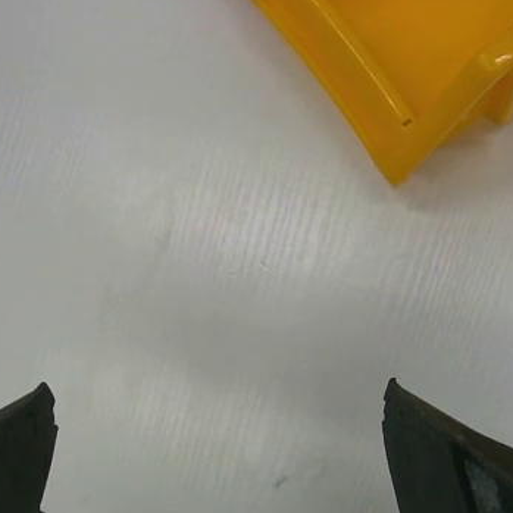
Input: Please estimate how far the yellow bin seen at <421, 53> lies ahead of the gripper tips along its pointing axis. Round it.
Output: About 18 centimetres along the axis.
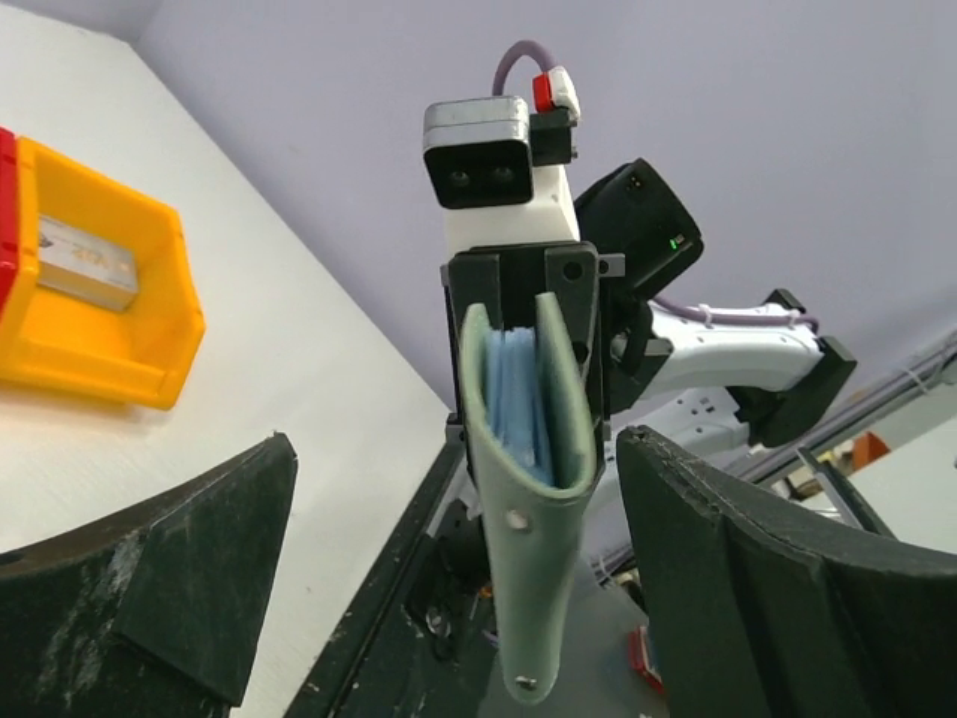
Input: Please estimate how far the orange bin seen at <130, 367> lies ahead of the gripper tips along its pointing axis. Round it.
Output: About 18 centimetres along the axis.
